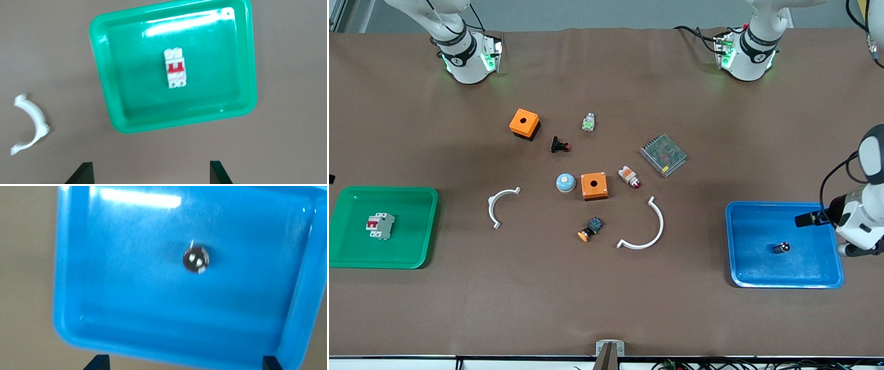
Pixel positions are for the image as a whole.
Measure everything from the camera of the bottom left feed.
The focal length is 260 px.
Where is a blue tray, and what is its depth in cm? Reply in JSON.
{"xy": [301, 330], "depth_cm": 33.8}
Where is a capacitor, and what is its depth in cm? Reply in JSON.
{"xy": [195, 258], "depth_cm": 29.4}
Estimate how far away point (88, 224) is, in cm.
33.2
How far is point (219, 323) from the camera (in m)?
0.36
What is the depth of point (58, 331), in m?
0.34
